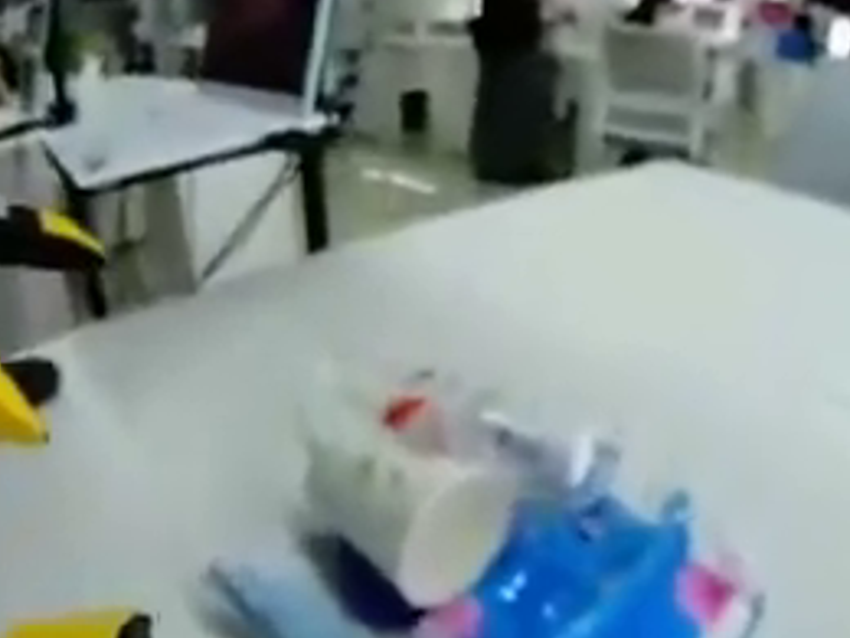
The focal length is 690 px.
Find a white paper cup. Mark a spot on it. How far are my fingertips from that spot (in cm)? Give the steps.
Where the fingertips would meet: pixel (558, 605), depth: about 12.8 cm
White paper cup: pixel (423, 515), depth: about 27.6 cm
Forward = object depth - fingertip depth = 27.6 - 12.8 = 14.8 cm
Right of the fingertips: about -4.3 cm
Down from the fingertips: about 2.4 cm
Distance = sqrt(forward^2 + right^2 + down^2) = sqrt(14.8^2 + (-4.3)^2 + 2.4^2) = 15.6 cm
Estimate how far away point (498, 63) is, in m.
3.631
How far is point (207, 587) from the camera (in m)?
0.315
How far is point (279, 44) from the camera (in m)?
0.683
